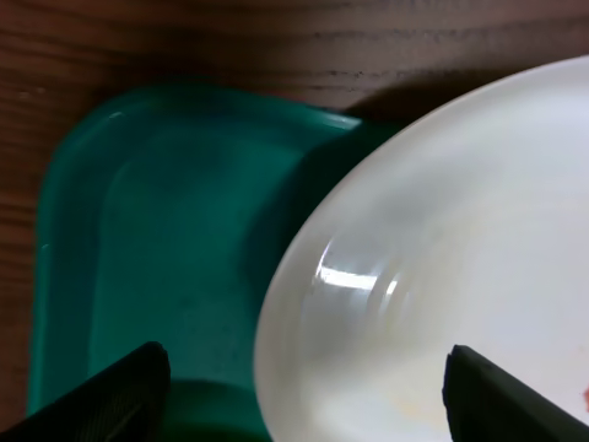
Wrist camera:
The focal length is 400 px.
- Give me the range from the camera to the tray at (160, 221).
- 143 mm.
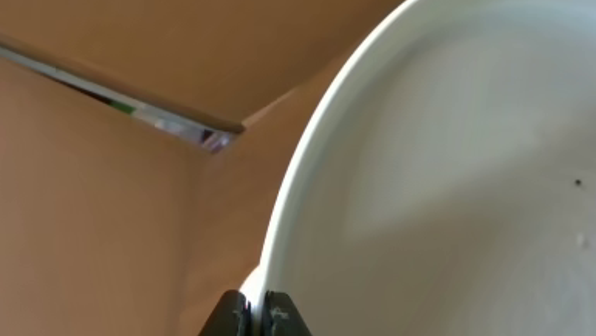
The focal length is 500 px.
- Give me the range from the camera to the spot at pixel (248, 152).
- 831 mm.
